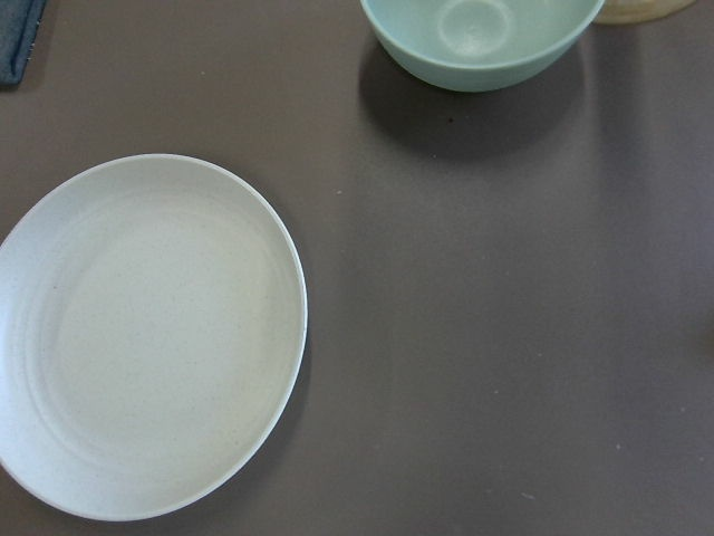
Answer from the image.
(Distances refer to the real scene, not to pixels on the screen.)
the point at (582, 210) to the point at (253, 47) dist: 23.5 centimetres
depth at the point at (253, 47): 34.7 centimetres
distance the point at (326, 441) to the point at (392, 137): 18.2 centimetres
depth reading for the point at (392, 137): 31.7 centimetres
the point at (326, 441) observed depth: 28.0 centimetres
